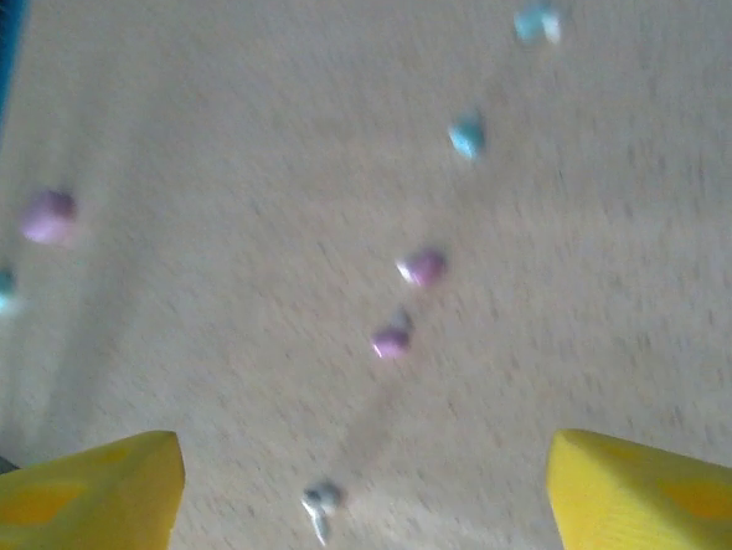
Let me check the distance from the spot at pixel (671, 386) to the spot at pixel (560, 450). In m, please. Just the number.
0.185
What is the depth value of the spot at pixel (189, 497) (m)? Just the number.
0.368
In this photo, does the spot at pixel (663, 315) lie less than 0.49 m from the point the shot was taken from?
Yes
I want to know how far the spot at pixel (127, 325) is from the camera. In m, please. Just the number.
0.430
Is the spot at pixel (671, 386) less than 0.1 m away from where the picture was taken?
No
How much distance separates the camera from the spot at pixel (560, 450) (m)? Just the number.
0.088
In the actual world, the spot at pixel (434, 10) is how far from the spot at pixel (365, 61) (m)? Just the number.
0.057
